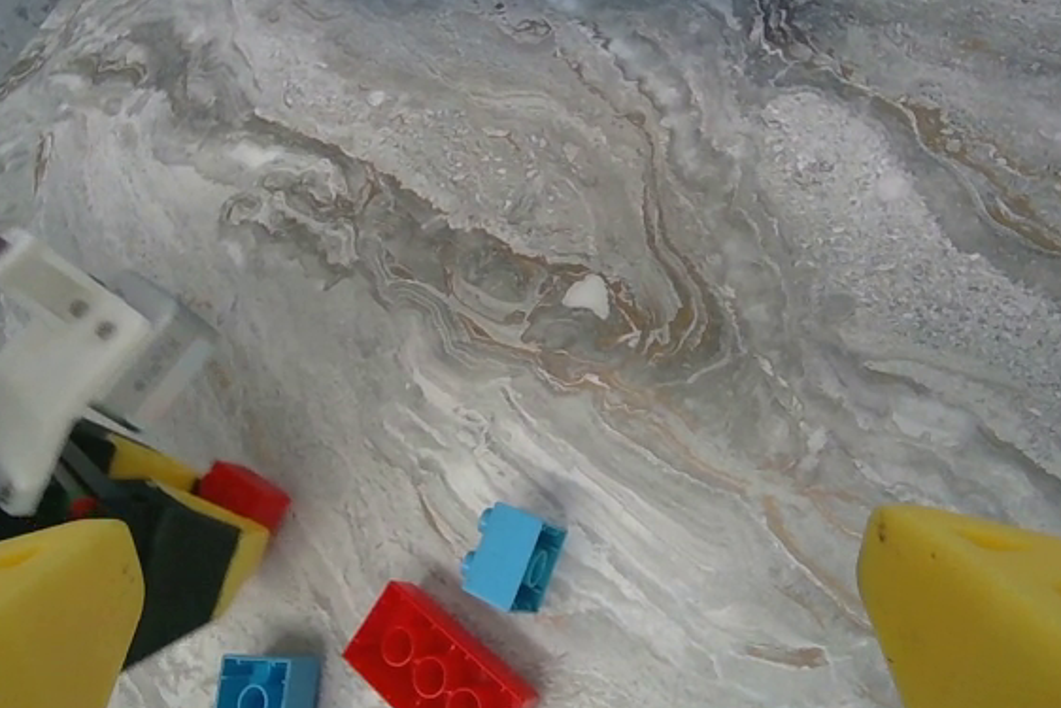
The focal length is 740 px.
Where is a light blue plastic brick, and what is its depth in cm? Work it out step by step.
Location: (508, 571)
Edges: (494, 605), (529, 513)
Size in the image = √((529 - 494)² + (605 - 513)²) = 98 px
True size ≈ 3.2 cm
Distance from the camera = focal length × true size / size in the image = 740 × 3.2 / 98 = 24.2 cm
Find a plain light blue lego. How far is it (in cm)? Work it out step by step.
Location: (259, 688)
Edges: (219, 688), (318, 688)
Size in the image = 318 - 219 = 99 px
True size ≈ 3.7 cm
Distance from the camera = focal length × true size / size in the image = 740 × 3.7 / 99 = 27.7 cm
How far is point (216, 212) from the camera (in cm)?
42.1
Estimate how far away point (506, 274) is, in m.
0.34
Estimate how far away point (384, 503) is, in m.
0.31
